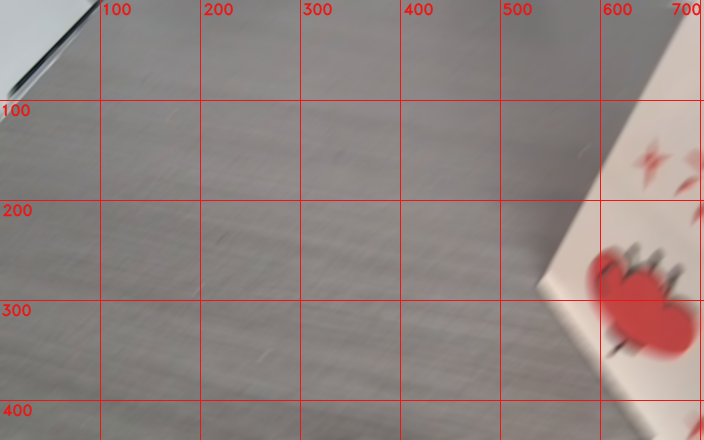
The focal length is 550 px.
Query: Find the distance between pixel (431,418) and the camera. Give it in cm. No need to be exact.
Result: 18 centimetres, roughly.
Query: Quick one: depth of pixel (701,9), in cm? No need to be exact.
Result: 15 centimetres.
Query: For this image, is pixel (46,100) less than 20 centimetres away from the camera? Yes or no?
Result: No.
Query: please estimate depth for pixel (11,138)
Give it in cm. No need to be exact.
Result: The camera is 25 centimetres from pixel (11,138).
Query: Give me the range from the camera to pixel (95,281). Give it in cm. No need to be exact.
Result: It's roughly 20 centimetres from the lens.
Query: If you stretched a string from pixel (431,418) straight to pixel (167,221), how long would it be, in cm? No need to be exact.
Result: Around 13 centimetres.
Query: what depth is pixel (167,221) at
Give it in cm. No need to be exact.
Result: Estimated at 23 centimetres.
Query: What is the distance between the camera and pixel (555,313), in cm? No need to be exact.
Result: Roughly 21 centimetres from the viewpoint.
